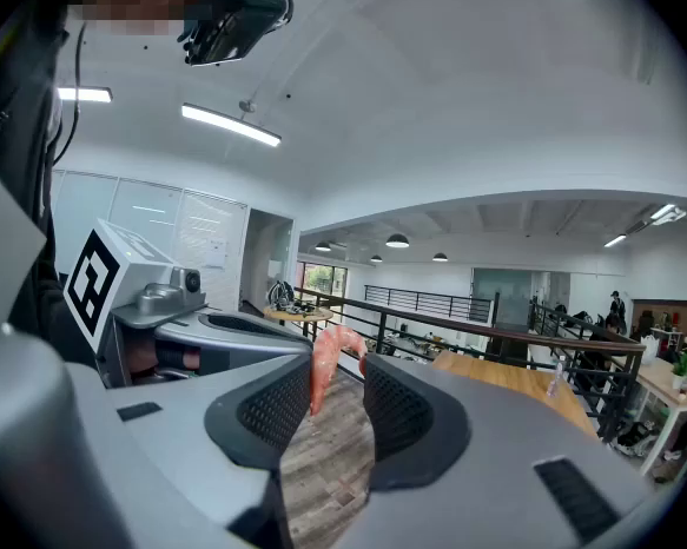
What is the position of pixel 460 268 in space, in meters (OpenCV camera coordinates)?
(4.317, -0.234, 5.945)

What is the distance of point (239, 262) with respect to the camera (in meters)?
2.68

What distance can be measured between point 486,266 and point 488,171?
5.39 m

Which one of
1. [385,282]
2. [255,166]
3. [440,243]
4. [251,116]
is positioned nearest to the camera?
[251,116]

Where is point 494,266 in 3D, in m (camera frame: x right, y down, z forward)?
(5.045, -0.247, 4.959)

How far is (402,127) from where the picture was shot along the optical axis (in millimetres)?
1887

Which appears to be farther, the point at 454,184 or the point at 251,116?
the point at 251,116

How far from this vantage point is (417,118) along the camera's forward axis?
1721 mm

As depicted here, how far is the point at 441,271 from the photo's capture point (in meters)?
6.45

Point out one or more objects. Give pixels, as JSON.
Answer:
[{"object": "shrimp", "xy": [319, 372]}]

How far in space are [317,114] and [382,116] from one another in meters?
0.98

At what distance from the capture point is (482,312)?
5.27 m

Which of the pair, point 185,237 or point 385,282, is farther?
point 385,282

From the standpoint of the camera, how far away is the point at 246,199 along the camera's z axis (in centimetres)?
264.9

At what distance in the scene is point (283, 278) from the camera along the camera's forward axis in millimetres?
3365

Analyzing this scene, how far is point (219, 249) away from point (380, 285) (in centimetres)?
707.8

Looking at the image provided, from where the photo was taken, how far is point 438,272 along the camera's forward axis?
21.374 ft

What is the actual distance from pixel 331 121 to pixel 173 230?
2932 millimetres
